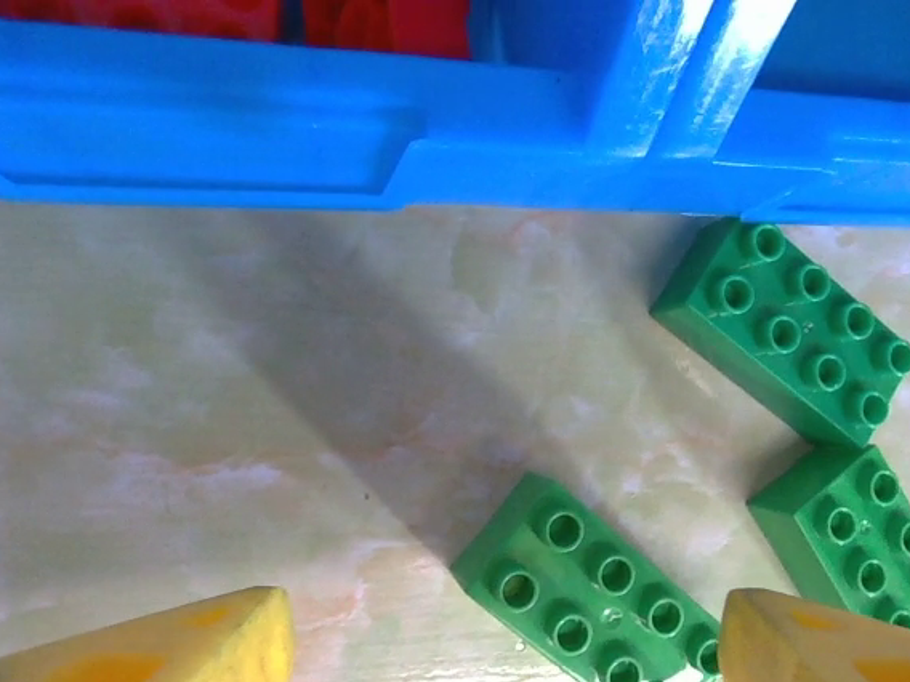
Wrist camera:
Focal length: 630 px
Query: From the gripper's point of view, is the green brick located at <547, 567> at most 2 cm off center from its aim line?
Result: no
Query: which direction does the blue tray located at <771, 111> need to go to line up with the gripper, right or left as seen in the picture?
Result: left
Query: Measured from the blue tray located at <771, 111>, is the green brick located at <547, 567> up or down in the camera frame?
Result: down
